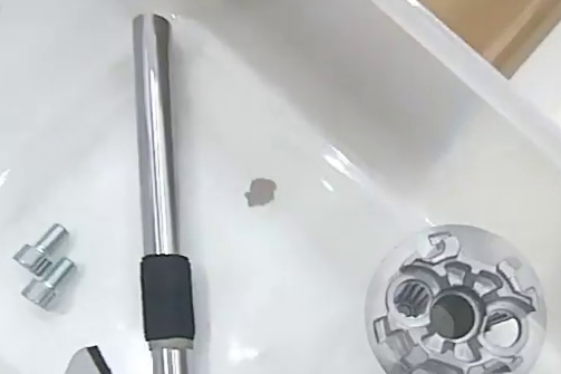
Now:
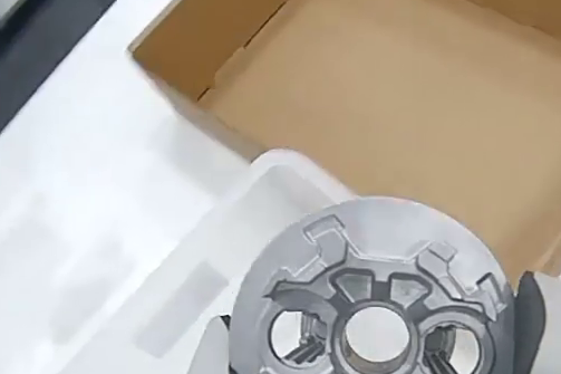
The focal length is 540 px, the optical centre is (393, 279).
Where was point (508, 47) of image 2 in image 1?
out of view
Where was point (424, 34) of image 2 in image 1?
out of view
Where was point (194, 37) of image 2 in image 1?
out of view
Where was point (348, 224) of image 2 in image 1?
moved
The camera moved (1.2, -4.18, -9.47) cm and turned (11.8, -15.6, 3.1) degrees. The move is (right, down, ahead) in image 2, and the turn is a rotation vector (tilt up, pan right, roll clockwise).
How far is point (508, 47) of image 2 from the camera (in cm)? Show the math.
Match in image 1: out of view, so can't triangulate
Estimated depth ≈ 39.4 cm
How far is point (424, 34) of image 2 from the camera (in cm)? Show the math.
Match in image 1: out of view, so can't triangulate
Estimated depth ≈ 41.1 cm
